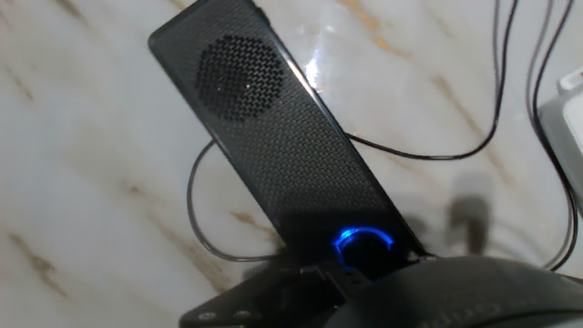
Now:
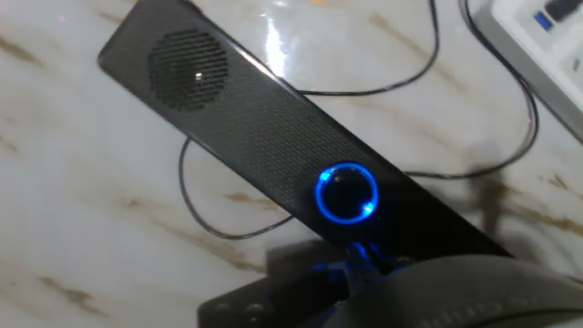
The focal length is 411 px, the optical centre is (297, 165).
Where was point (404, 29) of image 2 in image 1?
[466, 101]
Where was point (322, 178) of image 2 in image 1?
[343, 231]
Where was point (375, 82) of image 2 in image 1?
[420, 145]
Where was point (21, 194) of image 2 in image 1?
[21, 145]
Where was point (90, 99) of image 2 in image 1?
[125, 71]
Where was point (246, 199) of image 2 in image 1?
[251, 222]
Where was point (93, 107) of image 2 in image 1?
[125, 80]
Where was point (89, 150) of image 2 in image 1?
[107, 122]
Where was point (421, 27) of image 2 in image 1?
[483, 105]
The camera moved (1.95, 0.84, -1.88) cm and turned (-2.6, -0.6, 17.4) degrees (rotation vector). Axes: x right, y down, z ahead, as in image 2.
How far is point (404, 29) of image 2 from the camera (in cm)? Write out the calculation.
Match in image 1: (466, 101)
Lens distortion: small
Corrected for the turn = (466, 101) rotated by (2.6, 0.6, -17.4) degrees = (443, 33)
Shift in x = 443 - 404 = 39 px
Pixels from centre = 443 - 297 = 146 px
Depth = (focal length * move right - pixels from centre * move ahead) / shift = (411 * 1.95 - 146 * (-1.88)) / 39 = (801.45 - (-274.48)) / 39 = 1075.93 / 39 = 27.6 cm
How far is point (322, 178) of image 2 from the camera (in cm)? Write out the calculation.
Match in image 1: (343, 231)
Lens distortion: small
Corrected for the turn = (343, 231) rotated by (2.6, 0.6, -17.4) degrees = (362, 195)
Shift in x = 362 - 322 = 40 px
Pixels from centre = 362 - 297 = 65 px
Depth = (focal length * move right - pixels from centre * move ahead) / shift = (411 * 1.95 - 65 * (-1.88)) / 40 = (801.45 - (-122.2)) / 40 = 923.65 / 40 = 23.1 cm
